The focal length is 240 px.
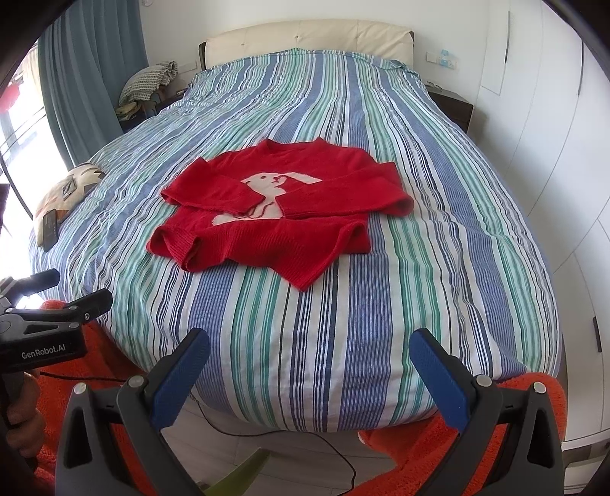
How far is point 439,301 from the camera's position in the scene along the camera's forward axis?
27.1 cm

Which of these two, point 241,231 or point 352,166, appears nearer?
point 241,231

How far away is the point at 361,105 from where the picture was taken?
75.9 cm

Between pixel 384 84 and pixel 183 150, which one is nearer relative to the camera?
pixel 183 150

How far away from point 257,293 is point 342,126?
54.5cm

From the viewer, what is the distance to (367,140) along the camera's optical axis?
52.4 centimetres

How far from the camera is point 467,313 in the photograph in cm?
25.6

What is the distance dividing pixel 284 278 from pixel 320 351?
0.106 metres

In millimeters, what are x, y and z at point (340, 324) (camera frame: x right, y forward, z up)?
(38, 269, -72)

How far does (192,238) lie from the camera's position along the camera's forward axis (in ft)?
1.026

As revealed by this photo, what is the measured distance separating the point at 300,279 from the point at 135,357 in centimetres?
31.9

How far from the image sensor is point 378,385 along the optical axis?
9.26 inches

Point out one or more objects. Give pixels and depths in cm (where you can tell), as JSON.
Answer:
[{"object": "padded cream headboard", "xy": [309, 36]}, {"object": "wide bed", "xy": [438, 244], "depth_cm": 32.5}]

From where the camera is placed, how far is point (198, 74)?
1.402 m

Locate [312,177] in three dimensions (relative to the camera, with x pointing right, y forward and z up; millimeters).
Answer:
(8, 431, 164)

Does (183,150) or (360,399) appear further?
(183,150)

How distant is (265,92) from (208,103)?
0.328m

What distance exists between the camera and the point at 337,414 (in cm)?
25.0
